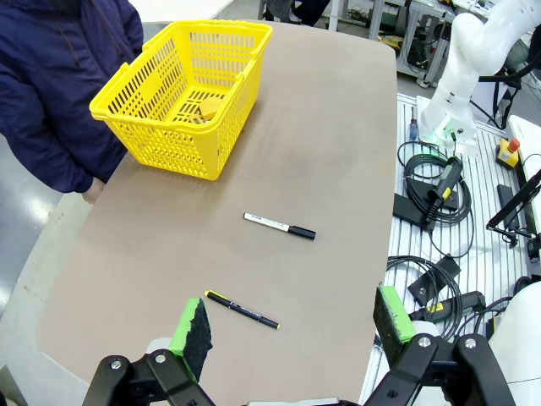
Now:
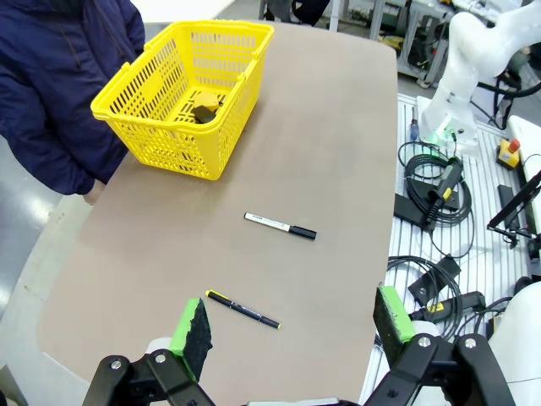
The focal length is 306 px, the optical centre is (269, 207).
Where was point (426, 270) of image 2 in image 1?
[426, 270]
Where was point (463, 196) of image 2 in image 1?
[463, 196]
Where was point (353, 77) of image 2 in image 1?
[352, 76]
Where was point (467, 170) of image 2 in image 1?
[467, 170]
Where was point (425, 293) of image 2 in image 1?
[425, 293]
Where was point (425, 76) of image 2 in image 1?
[425, 76]
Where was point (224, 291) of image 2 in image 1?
[223, 291]
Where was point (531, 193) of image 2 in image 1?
[530, 192]
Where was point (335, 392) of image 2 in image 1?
[335, 392]
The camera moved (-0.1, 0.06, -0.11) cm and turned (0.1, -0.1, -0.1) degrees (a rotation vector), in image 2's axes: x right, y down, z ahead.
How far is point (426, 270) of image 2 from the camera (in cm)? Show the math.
In image 1: (426, 270)
Lens distortion: too large to triangulate
Depth by eye ≈ 65.2 cm
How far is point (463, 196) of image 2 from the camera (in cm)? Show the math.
In image 1: (463, 196)
Lens distortion: too large to triangulate
Depth by eye ≈ 76.5 cm
